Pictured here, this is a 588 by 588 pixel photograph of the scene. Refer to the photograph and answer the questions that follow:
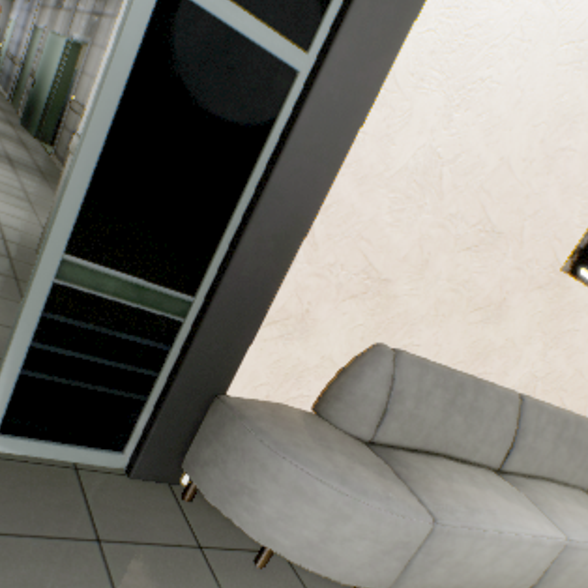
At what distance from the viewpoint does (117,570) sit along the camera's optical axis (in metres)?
2.19

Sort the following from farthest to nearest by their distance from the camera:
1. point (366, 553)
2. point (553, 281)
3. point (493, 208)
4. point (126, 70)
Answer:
1. point (553, 281)
2. point (493, 208)
3. point (366, 553)
4. point (126, 70)

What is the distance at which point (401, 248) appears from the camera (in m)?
3.14

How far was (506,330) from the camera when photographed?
3795 mm

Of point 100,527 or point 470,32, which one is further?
point 470,32

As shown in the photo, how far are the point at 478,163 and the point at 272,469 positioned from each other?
5.90 feet

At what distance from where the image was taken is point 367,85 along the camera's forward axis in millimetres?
2671

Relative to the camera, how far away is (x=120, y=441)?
2856mm

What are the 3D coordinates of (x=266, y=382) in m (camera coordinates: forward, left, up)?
(3.06, 0.15, -0.47)

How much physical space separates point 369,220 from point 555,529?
6.84 feet

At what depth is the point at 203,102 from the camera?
2467 mm

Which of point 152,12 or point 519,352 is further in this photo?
point 519,352

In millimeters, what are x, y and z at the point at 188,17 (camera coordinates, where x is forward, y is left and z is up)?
(2334, 394, 969)

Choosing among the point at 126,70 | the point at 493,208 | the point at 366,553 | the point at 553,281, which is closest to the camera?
the point at 126,70

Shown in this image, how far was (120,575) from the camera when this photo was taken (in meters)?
2.17

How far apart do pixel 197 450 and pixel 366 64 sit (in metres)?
1.84

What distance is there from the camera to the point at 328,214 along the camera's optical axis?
2851 millimetres

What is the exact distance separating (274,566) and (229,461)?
0.58 meters

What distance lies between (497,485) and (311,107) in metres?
2.36

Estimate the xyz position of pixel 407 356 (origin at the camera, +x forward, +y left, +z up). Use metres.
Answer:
(3.26, -0.60, -0.36)

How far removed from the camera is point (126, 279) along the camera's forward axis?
2.56 m

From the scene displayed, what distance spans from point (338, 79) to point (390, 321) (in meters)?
1.27

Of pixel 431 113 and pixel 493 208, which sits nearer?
pixel 431 113
